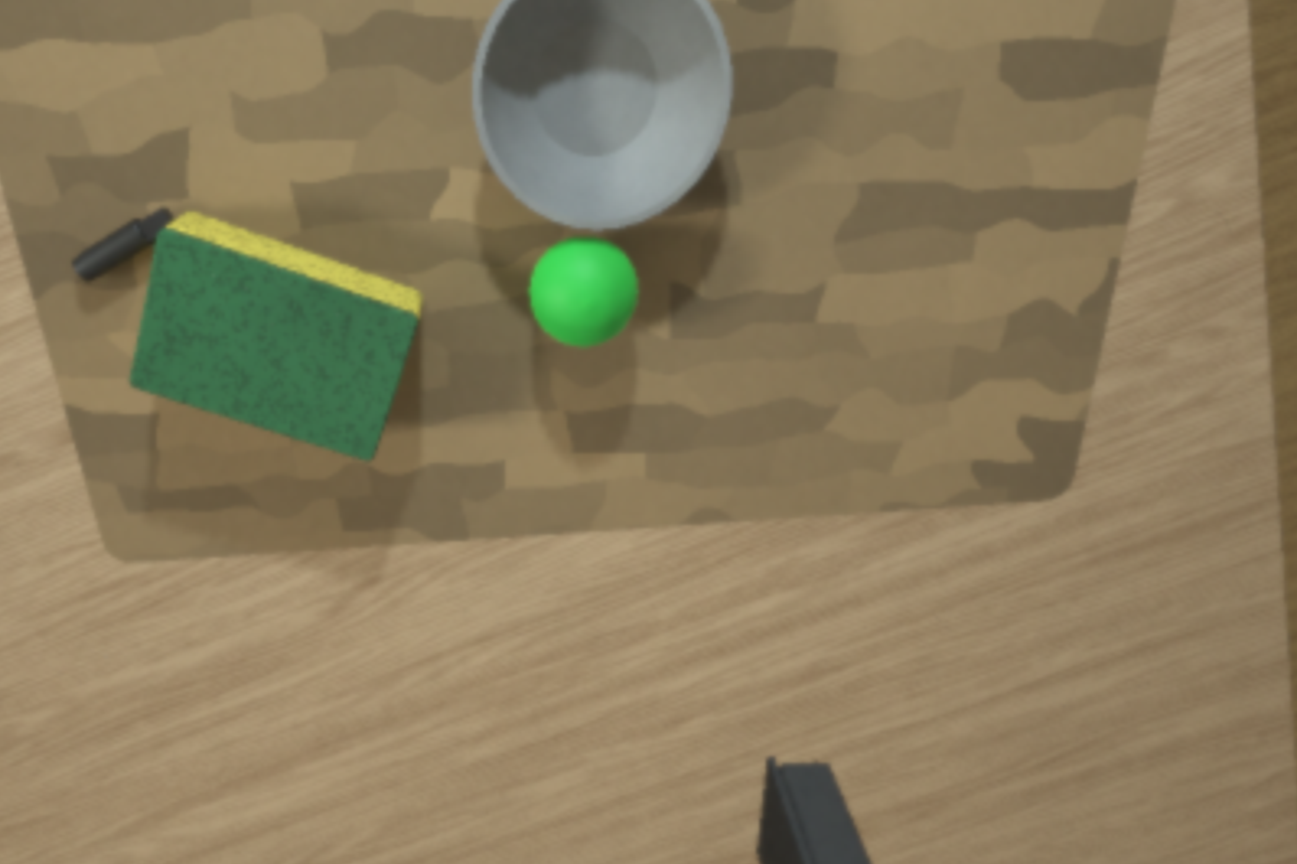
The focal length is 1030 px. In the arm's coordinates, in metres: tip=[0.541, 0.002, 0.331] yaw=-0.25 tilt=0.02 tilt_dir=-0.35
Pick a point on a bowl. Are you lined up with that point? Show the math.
Bowl: pixel (601, 86)
Spot straight below the gripper: (444, 243)
Error right in the picture ~ 0.063 m
Error up in the picture ~ 0.057 m
Picture right, in the arm's axes = (cos(yaw), sin(yaw)) = (cos(-0.25), sin(-0.25)) = (0.969, -0.247)
Picture up, in the arm's axes = (-sin(yaw), cos(yaw)) = (0.247, 0.969)
Move = error right * picture right + error up * picture up = 0.063 * (0.969, -0.247) + 0.057 * (0.247, 0.969) = (0.075, 0.040) m
New position = tip + move = (0.541, 0.002) + (0.075, 0.040) = (0.616, 0.042) m
Distance to move = sqrt(0.075**2 + 0.040**2) = 0.085 m
Lined up (within 0.02 m)? 0.085 >= 0.02, so no
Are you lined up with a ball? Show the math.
Ball: pixel (584, 291)
Spot straight below the gripper: (444, 243)
Error right in the picture ~ 0.053 m
Error up in the picture ~ -0.011 m
Picture right, in the arm's axes = (cos(yaw), sin(yaw)) = (cos(-0.25), sin(-0.25)) = (0.969, -0.247)
Picture up, in the arm's axes = (-sin(yaw), cos(yaw)) = (0.247, 0.969)
Move = error right * picture right + error up * picture up = 0.053 * (0.969, -0.247) + (-0.011) * (0.247, 0.969) = (0.049, -0.024) m
New position = tip + move = (0.541, 0.002) + (0.049, -0.024) = (0.590, -0.022) m
Distance to move = sqrt(0.049**2 + (-0.024)**2) = 0.055 m
Lined up (within 0.02 m)? 0.055 >= 0.02, so no
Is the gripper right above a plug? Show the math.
Plug: pixel (122, 246)
Spot straight below the gripper: (444, 243)
Error right in the picture ~ -0.126 m
Error up in the picture ~ 0.004 m
Picture right, in the arm's axes = (cos(yaw), sin(yaw)) = (cos(-0.25), sin(-0.25)) = (0.969, -0.247)
Picture up, in the arm's axes = (-sin(yaw), cos(yaw)) = (0.247, 0.969)
Move = error right * picture right + error up * picture up = -0.126 * (0.969, -0.247) + 0.004 * (0.247, 0.969) = (-0.121, 0.035) m
New position = tip + move = (0.541, 0.002) + (-0.121, 0.035) = (0.420, 0.037) m
Distance to move = sqrt((-0.121)**2 + 0.035**2) = 0.126 m
Lined up (within 0.02 m)? 0.126 >= 0.02, so no
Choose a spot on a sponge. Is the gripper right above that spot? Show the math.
Sponge: pixel (272, 337)
Spot straight below the gripper: (444, 243)
Error right in the picture ~ -0.067 m
Error up in the picture ~ -0.025 m
Picture right, in the arm's axes = (cos(yaw), sin(yaw)) = (cos(-0.25), sin(-0.25)) = (0.969, -0.247)
Picture up, in the arm's axes = (-sin(yaw), cos(yaw)) = (0.247, 0.969)
Move = error right * picture right + error up * picture up = -0.067 * (0.969, -0.247) + (-0.025) * (0.247, 0.969) = (-0.071, -0.008) m
New position = tip + move = (0.541, 0.002) + (-0.071, -0.008) = (0.470, -0.006) m
Distance to move = sqrt((-0.071)**2 + (-0.008)**2) = 0.071 m
Lined up (within 0.02 m)? 0.071 >= 0.02, so no
